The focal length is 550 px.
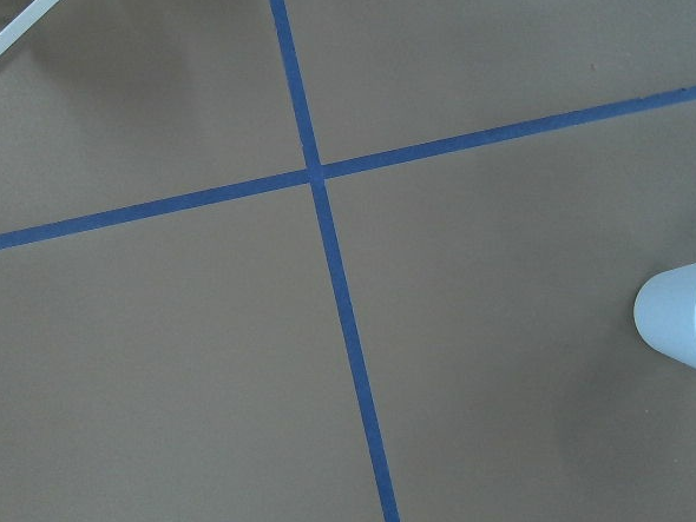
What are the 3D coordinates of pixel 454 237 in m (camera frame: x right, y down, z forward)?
(0.073, -0.016, 0.375)

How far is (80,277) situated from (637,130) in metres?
0.394

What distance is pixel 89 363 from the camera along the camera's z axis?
36.7 cm

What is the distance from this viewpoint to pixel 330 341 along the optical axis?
0.371 meters

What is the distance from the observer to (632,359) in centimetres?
37.4

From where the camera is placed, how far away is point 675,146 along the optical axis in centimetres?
38.0

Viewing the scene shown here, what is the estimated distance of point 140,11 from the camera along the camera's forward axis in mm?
377

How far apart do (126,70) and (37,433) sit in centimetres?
25.2

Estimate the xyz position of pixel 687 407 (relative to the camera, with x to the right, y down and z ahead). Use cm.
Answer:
(23.3, 10.1, 37.4)

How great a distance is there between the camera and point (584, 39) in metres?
0.382

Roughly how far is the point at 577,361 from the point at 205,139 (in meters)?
0.295

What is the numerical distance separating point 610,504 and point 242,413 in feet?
0.845

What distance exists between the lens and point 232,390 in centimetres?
36.8

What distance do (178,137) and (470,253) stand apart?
21.4 centimetres

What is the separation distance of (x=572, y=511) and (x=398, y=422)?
13.4 centimetres

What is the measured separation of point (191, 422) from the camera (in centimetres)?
36.7

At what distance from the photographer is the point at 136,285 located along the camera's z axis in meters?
0.370

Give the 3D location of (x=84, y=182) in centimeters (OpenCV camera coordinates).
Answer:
(-17.8, -5.3, 37.2)
